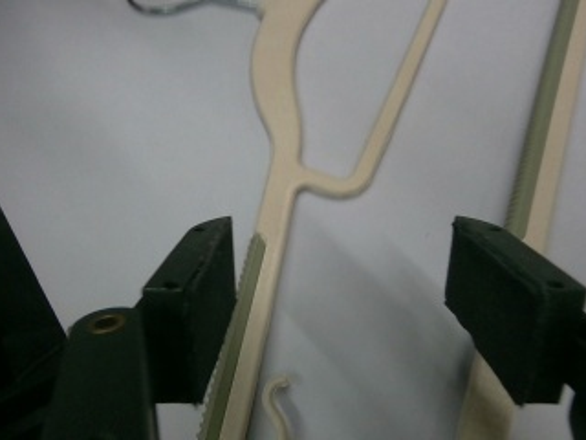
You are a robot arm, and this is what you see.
[request] the depth at the point at (564,307)?
[reply] 6 cm
[request] Give me the range from the camera to the point at (431,127).
[reply] 15 cm
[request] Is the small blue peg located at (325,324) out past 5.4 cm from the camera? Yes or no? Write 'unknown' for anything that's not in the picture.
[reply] unknown
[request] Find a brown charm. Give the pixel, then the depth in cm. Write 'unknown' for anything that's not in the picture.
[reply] unknown
